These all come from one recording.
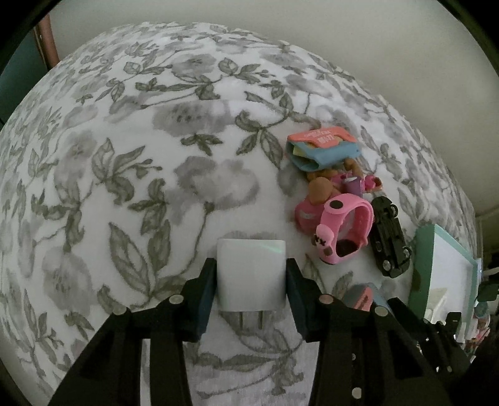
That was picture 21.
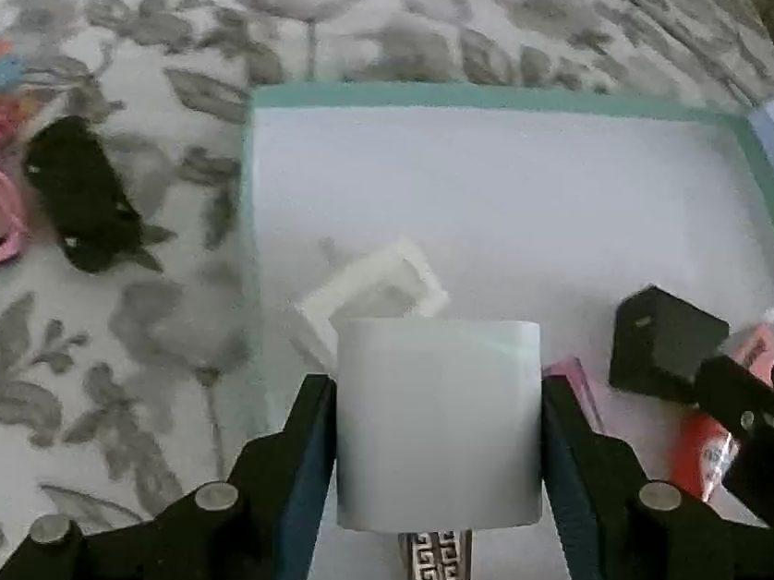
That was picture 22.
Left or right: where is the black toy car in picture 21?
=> right
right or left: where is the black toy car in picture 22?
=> left
